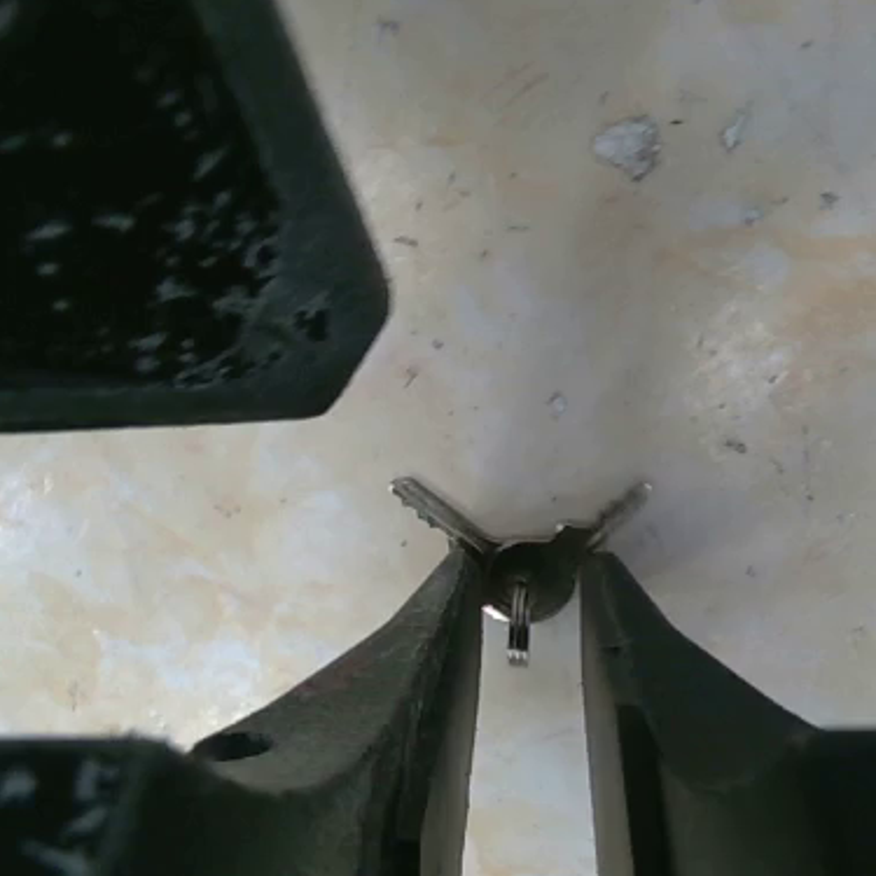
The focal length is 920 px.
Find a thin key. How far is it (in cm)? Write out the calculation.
Position in the image: (409, 491)
Endpoints: (395, 480), (490, 551)
Size in pixels = √((490 − 395)² + (551 − 480)²) = 119 px
Actual size ≈ 1.9 cm
Depth = focal length × actual size ÷ size in pixels = 920 × 1.9 ÷ 119 = 14.7 cm
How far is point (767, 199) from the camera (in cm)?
12.9
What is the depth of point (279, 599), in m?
0.15
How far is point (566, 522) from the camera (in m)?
0.15
